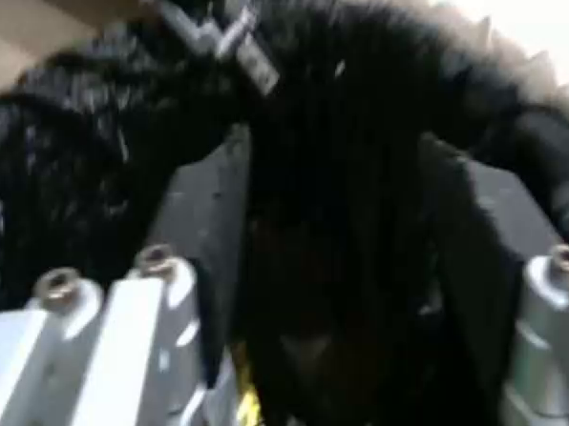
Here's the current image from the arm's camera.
<question>0.56 m: is the spot at pixel (296, 51) farther than that from the camera? Reply YES or NO.</question>
<answer>NO</answer>
<question>Is the spot at pixel (244, 61) at less than 0.11 m from the camera? Reply YES or NO.</question>
<answer>NO</answer>
<question>distance camera the spot at pixel (85, 61)</question>
<answer>0.25 m</answer>
